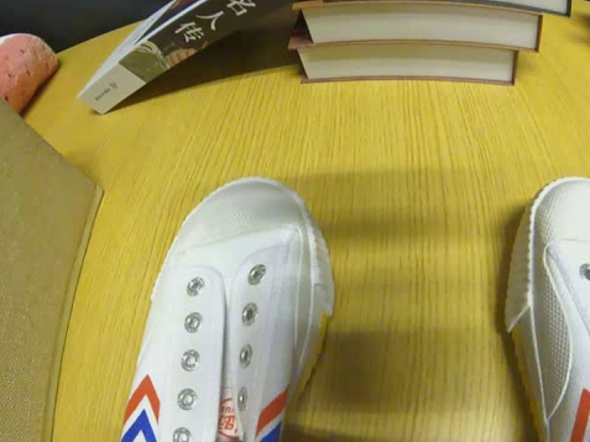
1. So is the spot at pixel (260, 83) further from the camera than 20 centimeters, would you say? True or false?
True.
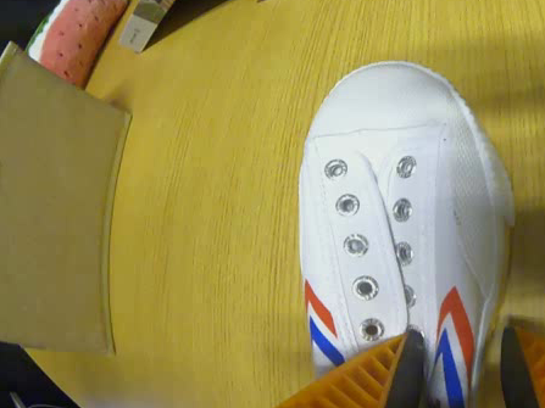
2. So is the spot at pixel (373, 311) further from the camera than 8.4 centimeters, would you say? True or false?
True.
